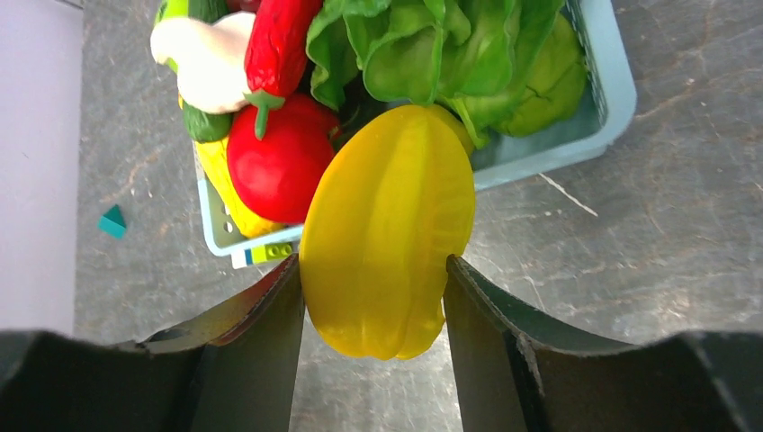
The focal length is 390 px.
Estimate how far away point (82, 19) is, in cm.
64.2
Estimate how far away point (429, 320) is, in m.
0.134
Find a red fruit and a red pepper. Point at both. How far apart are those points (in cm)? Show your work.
Red fruit: pixel (279, 164), depth: about 20.7 cm
Red pepper: pixel (276, 58), depth: about 18.8 cm
Offset in the image plane: about 4.9 cm
Depth offset = 20.7 - 18.8 = 1.9 cm
Total distance = sqrt(offset in the image plane^2 + depth offset^2) = sqrt(4.9^2 + 1.9^2) = 5.3 cm
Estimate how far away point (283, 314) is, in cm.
10.7
